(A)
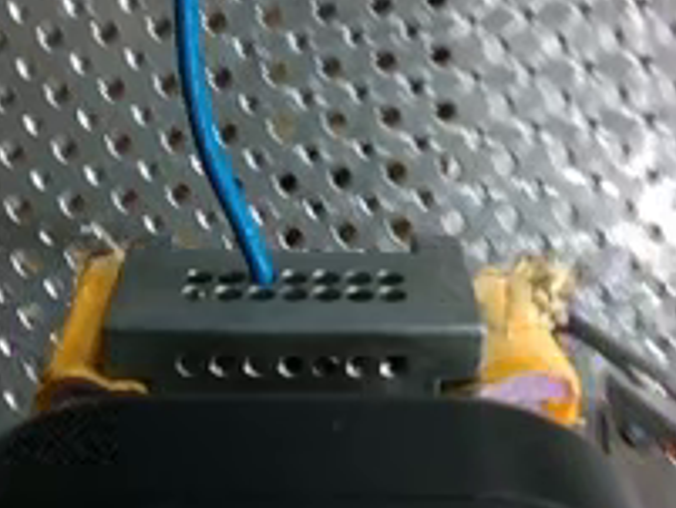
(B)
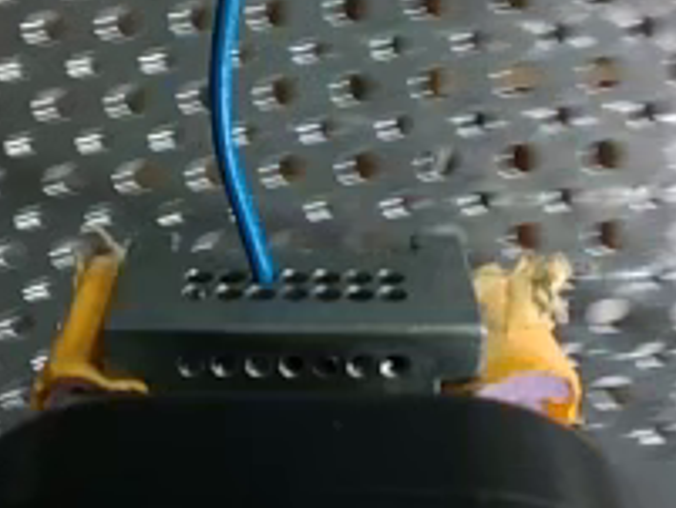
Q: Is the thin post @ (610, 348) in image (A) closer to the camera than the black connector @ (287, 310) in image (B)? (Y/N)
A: N
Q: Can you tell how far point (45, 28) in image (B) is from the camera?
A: approximately 263 millimeters
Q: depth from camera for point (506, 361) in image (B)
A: approximately 117 millimeters
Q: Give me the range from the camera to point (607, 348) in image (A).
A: approximately 328 millimeters
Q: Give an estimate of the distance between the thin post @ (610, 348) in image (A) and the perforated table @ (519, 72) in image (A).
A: approximately 105 millimeters
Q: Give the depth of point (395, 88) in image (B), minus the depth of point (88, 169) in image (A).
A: -115 millimeters
